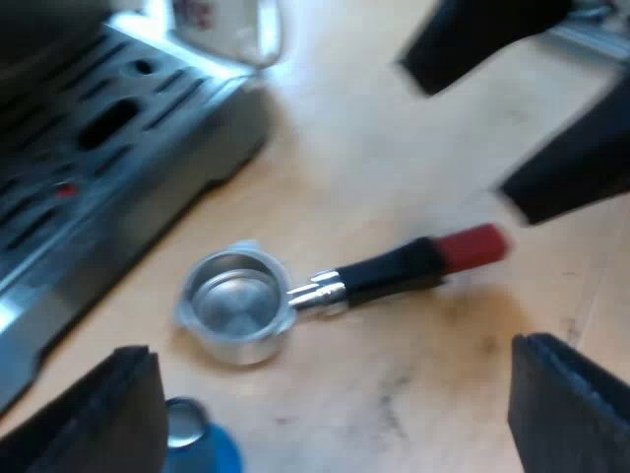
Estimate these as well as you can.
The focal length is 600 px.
Depth comparison between the spot at (476,376) and the spot at (585,70): which is farther? -> the spot at (585,70)
Out of the spot at (561,282) and the spot at (48,273), which one is the farther away? -> the spot at (561,282)
If you stretched a string from the spot at (598,251) straight to the spot at (585,70), how long would it be (centimeters)? -> 22.2 centimetres
How far off is the spot at (307,23) from whoever took this picture (centimeters)? -> 54.8 centimetres
How far is the spot at (48,273) to the spot at (307,23) (centimeters)? -> 35.7 centimetres
